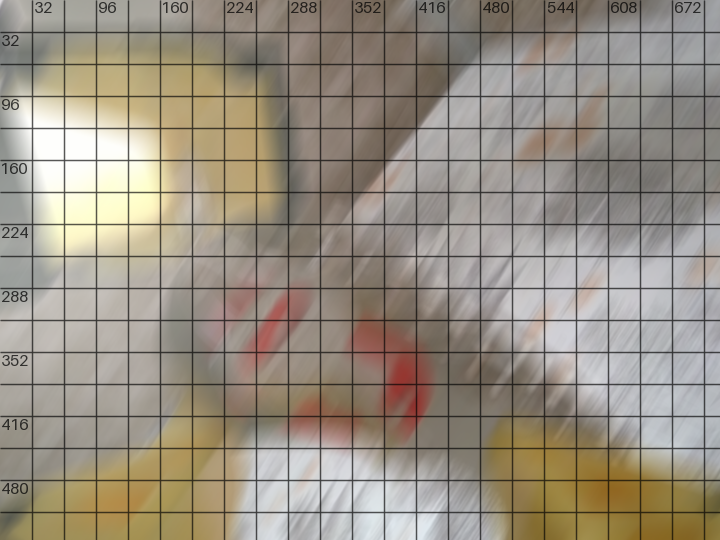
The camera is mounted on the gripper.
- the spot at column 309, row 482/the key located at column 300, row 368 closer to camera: the key located at column 300, row 368
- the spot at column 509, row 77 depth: 55 centimeters
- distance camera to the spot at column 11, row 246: 14 centimeters
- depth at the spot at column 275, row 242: 9 centimeters
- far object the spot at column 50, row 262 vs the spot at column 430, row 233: the spot at column 430, row 233
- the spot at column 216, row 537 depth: 8 centimeters
